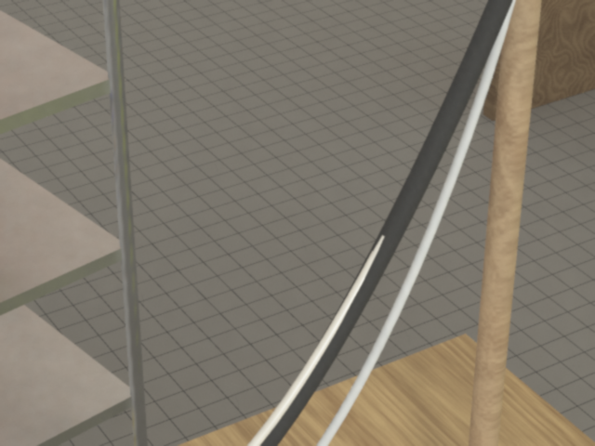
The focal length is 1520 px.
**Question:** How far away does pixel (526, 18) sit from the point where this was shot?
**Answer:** 2.5 ft

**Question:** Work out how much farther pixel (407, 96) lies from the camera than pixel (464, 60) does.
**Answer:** 8.5 ft

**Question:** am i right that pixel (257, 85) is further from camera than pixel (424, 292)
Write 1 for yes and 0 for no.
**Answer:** 1

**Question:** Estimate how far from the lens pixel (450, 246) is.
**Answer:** 9.2 ft

